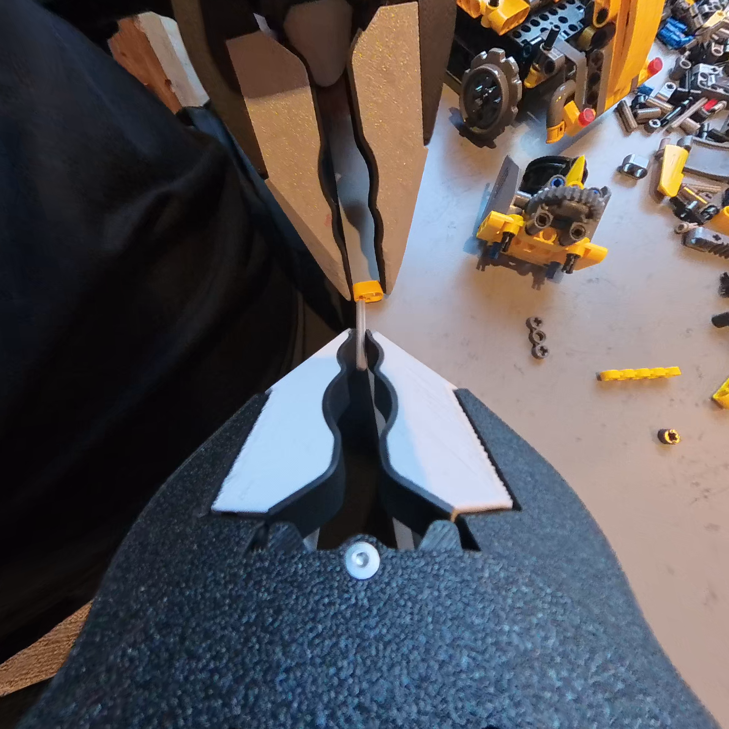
**Question:** Between pixel (278, 67) and pixel (354, 423), what's the distance, in cm? Reply in plain English.
**Answer:** 14.3 cm or so.

**Question:** Which of pixel (278, 67) and pixel (243, 379) is at the greater distance from the camera? Reply in plain English.
**Answer:** Pixel (243, 379), it's more distant.

**Question:** From the camera, how far is pixel (354, 423), in cm? Reply in plain English.
**Answer:** Roughly 15.2 cm.

**Question:** How much depth separates pixel (292, 433) from pixel (677, 507), in cm? Reply in plain English.
**Answer:** Around 6.3 cm, I think.

**Question:** What depth would a depth sensor at the camera report for pixel (297, 401), in cm? Reply in plain English.
**Answer:** Roughly 9.2 cm.

**Question:** Say the depth of pixel (196, 6). Use cm. Reply in plain English.
**Answer:** Its depth is about 9.8 cm.

**Question:** Give an estimate of the distance between pixel (243, 379) and pixel (292, 433). Use cm. Reply in plain English.
**Answer:** Close to 12.1 cm.

